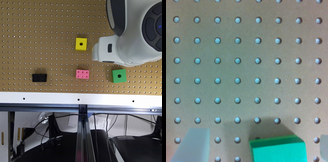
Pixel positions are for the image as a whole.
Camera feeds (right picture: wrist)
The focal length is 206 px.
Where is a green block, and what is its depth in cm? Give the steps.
Position in the image: (279, 150)
Edges: (250, 148), (306, 148)
Size in the image = 306 − 250 = 56 px
True size ≈ 6.2 cm
Distance from the camera = focal length × true size / size in the image = 206 × 6.2 / 56 = 22.8 cm
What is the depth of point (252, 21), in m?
0.259
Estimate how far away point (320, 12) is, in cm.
26.0
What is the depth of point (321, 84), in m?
0.264
